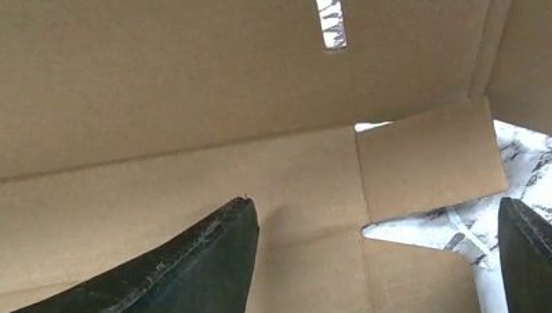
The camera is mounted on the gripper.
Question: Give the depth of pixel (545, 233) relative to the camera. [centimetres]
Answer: 10.8

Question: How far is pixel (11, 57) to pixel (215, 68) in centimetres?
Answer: 3.6

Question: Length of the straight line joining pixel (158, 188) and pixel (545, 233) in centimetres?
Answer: 10.2

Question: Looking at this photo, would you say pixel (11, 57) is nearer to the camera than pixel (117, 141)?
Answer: yes

